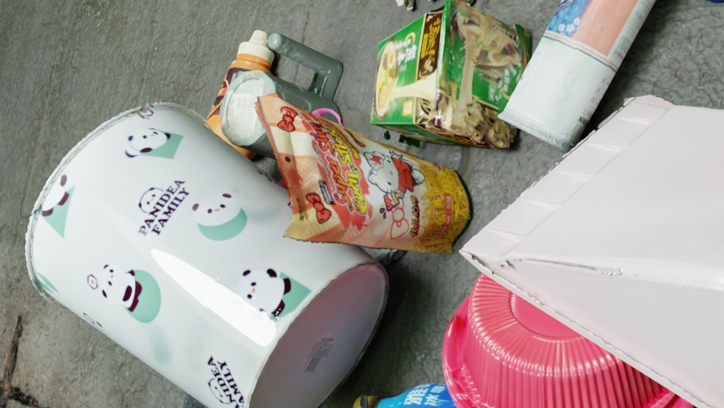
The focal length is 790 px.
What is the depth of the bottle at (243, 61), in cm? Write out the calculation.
Opposite edges: (261, 29), (237, 151)
True size ≈ 14.0 cm
Size in pixels = √((261 − 237)² + (151 − 29)²) = 124 px
Distance = focal length × true size ÷ size in pixels = 790 × 14.0 ÷ 124 = 89.2 cm
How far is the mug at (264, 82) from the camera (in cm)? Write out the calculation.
Opposite edges: (207, 118), (342, 118)
True size ≈ 14.0 cm
Size in pixels = 342 − 207 = 135 px
Distance = focal length × true size ÷ size in pixels = 790 × 14.0 ÷ 135 = 81.9 cm
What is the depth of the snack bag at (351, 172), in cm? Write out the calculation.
Opposite edges: (259, 119), (470, 209)
True size ≈ 19.7 cm
Size in pixels = √((470 − 259)² + (209 − 119)²) = 229 px
Distance = focal length × true size ÷ size in pixels = 790 × 19.7 ÷ 229 = 68.0 cm
